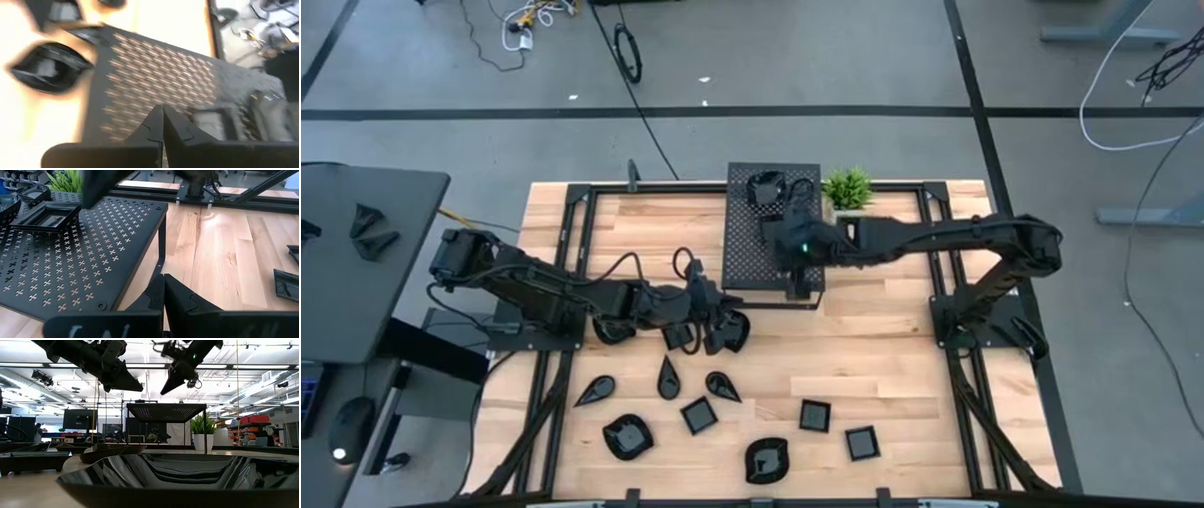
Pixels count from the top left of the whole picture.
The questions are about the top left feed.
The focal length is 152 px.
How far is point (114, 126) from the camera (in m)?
0.135
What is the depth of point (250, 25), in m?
2.263
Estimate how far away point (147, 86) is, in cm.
15.9
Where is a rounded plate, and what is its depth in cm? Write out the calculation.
Location: (46, 70)
Edge pixels: (31, 87), (71, 48)
Span in the image = sqrt((71 - 31)^2 + (87 - 48)^2) = 56 px
Actual span ≈ 8.3 cm
Distance = focal length * actual span / span in the image = 152 * 8.3 / 56 = 22.5 cm
